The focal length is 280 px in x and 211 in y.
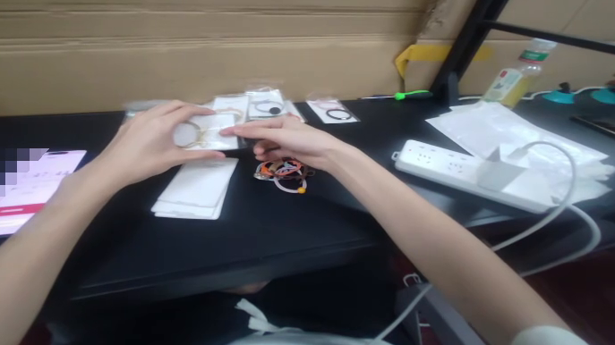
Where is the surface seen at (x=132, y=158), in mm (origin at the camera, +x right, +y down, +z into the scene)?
(-178, -17, 271)

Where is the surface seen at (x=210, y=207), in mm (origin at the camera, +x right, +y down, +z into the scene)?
(-116, 52, 341)

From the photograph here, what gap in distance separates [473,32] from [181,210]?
65.8 cm

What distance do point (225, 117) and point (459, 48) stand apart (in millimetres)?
530

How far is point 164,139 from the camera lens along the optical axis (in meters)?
0.29

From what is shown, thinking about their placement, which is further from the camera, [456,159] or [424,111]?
[424,111]

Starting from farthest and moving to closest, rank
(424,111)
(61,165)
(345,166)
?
(424,111) → (61,165) → (345,166)

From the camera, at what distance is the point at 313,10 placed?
0.42 metres

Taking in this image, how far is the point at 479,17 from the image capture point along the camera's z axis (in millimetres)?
479

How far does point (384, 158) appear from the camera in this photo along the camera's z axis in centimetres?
46.7

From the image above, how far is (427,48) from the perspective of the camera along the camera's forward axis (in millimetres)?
531

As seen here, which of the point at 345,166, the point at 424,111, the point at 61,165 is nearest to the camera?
the point at 345,166

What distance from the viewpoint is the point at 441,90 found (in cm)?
61.7

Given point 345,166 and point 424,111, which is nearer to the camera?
point 345,166

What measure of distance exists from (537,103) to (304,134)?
71.3 centimetres

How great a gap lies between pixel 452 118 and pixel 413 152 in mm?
212

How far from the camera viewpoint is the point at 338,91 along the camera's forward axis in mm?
575

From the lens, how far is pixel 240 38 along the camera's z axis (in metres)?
0.43

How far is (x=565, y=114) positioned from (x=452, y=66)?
32.3 cm

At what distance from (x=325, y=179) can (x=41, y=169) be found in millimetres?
386

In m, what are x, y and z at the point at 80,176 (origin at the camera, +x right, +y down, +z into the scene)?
(-0.218, 0.006, 0.257)

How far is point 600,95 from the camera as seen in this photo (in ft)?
2.26
